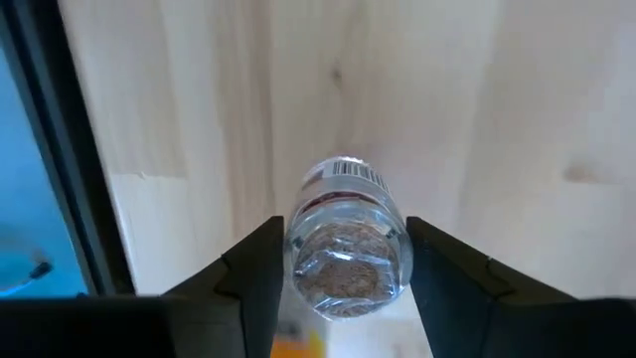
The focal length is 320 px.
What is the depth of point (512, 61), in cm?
13.5
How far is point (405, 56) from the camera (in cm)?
13.8
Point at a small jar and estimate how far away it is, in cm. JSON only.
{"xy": [348, 250], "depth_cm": 8.7}
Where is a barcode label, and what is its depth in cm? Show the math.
Pixel: (341, 167)
Opposite edges: (325, 166), (382, 180)
Span in pixels = sqrt((382 - 325)^2 + (180 - 166)^2) = 59 px
Physical span ≈ 2.2 cm
Depth = focal length * physical span / span in pixels = 320 * 2.2 / 59 = 11.9 cm
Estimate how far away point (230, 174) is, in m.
0.169
